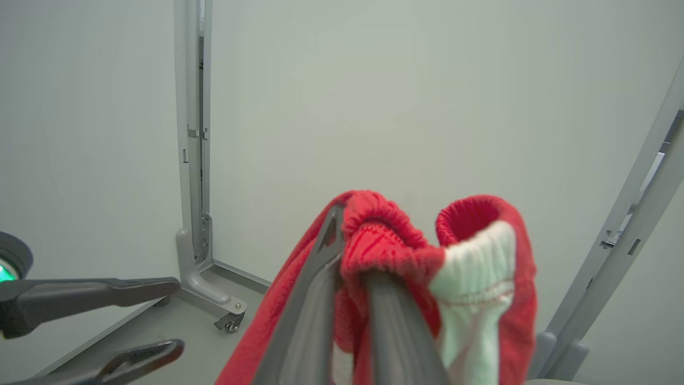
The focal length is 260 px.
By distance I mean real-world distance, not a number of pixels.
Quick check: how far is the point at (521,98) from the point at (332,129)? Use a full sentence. The distance separating the point at (521,98) and the point at (332,129) is roughly 0.391 m.
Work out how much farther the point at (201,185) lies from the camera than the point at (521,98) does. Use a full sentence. The point at (201,185) is farther from the camera than the point at (521,98) by 0.295 m.
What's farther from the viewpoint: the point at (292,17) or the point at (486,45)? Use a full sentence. Looking at the point at (292,17) and the point at (486,45), the one further back is the point at (292,17).
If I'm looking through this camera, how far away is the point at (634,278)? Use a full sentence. The point at (634,278) sits 0.498 m from the camera.
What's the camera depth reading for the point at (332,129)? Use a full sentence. The distance from the camera to the point at (332,129) is 0.628 m.
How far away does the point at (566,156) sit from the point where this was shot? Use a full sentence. In camera coordinates, the point at (566,156) has a depth of 0.492 m.
